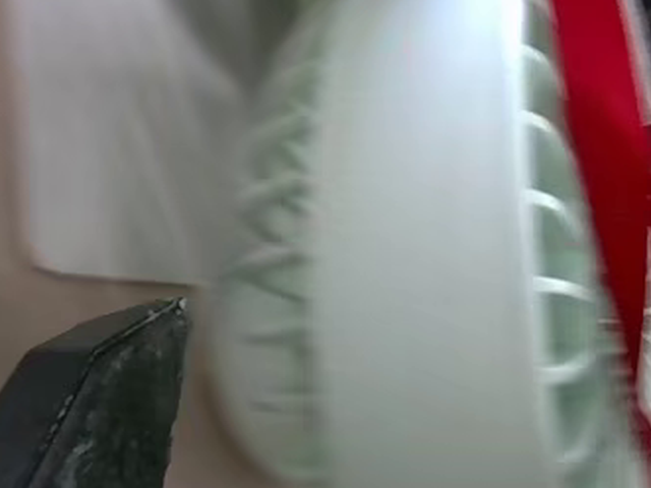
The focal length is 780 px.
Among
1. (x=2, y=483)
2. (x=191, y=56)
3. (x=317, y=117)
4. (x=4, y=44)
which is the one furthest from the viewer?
(x=191, y=56)

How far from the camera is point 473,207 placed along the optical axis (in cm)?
7.3

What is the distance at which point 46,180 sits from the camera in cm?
12.2

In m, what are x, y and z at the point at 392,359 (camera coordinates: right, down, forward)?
(0.006, 0.011, 0.072)

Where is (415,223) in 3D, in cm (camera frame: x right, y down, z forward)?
(0.9, -0.2, 7.5)

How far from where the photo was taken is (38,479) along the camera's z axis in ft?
0.205

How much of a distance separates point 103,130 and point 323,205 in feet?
0.217

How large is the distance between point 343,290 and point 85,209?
0.064 meters

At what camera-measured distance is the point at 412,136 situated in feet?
0.255

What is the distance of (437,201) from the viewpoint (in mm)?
74

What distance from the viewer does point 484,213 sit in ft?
0.237

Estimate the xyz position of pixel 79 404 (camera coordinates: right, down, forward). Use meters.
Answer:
(-0.021, 0.014, 0.070)

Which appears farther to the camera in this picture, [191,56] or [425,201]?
[191,56]

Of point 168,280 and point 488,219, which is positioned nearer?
point 488,219

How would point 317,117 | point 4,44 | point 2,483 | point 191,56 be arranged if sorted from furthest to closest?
point 191,56 → point 4,44 → point 317,117 → point 2,483

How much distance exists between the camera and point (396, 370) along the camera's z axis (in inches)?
2.84

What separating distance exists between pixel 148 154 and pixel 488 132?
8.0 centimetres

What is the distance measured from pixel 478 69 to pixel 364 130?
1.3cm

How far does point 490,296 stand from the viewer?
70mm

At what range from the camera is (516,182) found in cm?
7.2

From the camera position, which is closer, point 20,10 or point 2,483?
point 2,483
